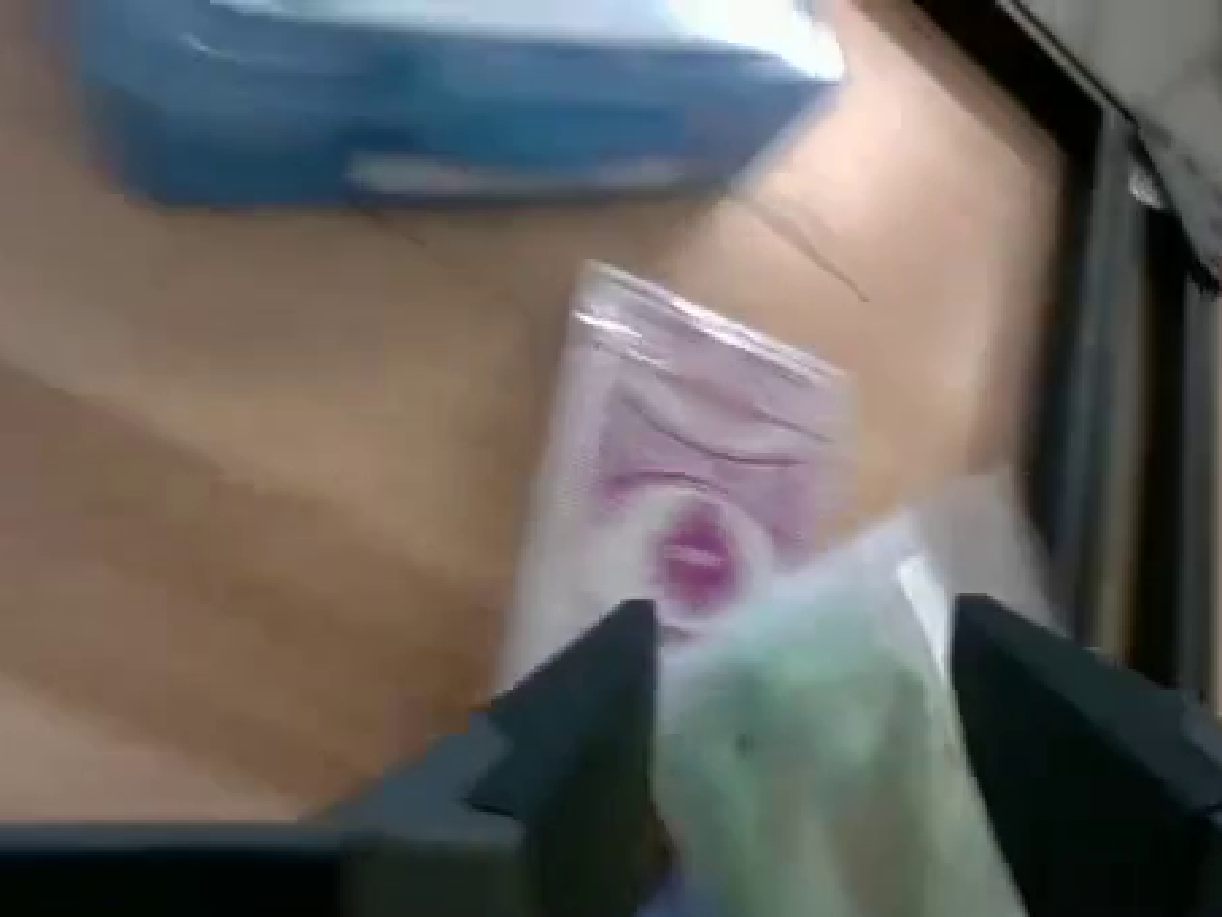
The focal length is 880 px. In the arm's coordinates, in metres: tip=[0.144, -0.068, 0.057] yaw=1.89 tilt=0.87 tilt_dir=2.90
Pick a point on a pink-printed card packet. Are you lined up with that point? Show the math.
Pink-printed card packet: at (678, 500)
Going straight down, the gripper lands at: (564, 699)
Offset right in the picture ~ 0.026 m
Offset up in the picture ~ 0.047 m
Picture right, in the arm's axes = (cos(yaw), sin(yaw)) = (cos(1.89), sin(1.89)) = (-0.314, 0.949)
Picture up, in the arm's axes = (-sin(yaw), cos(yaw)) = (-0.949, -0.314)
Move = offset right * picture right + offset up * picture up = 0.026 * (-0.314, 0.949) + 0.047 * (-0.949, -0.314) = (-0.053, 0.010) m
New position = tip + move = (0.144, -0.068) + (-0.053, 0.010) = (0.091, -0.058) m
Length of the move = sqrt((-0.053)**2 + 0.010**2) = 0.054 m
Lined up (within 0.02 m)? 0.054 >= 0.02, so no
